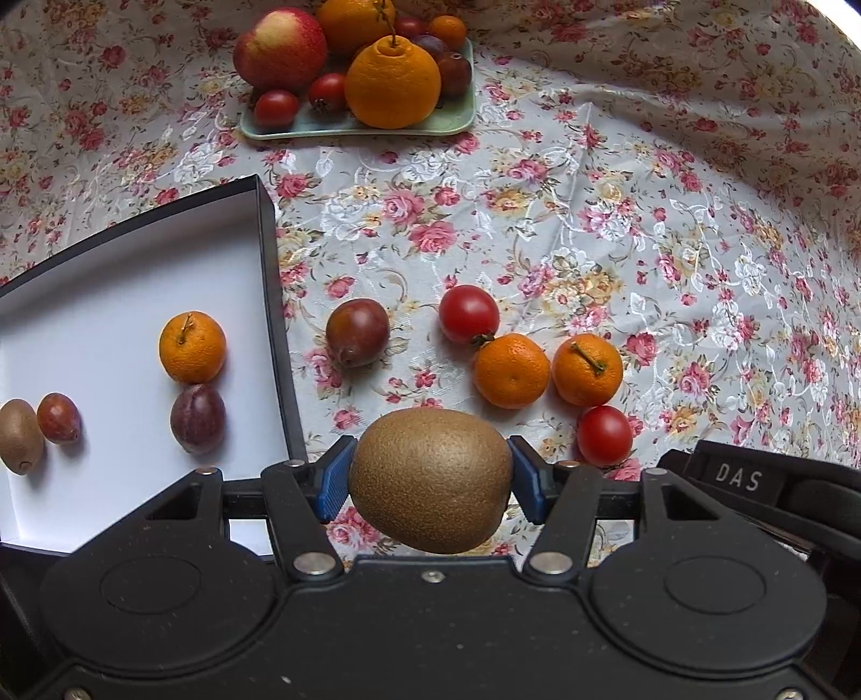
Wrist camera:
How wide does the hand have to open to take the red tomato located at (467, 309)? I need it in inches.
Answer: Probably around 1.2 in.
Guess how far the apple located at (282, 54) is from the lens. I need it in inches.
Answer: Depth: 8.4 in.
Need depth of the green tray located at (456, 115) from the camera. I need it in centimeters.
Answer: The camera is 27.0 cm from the green tray located at (456, 115).
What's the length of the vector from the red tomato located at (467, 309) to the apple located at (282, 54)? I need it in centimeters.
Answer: It's about 22.8 cm.
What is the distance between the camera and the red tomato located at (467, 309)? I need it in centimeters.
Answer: I'd estimate 21.1 cm.
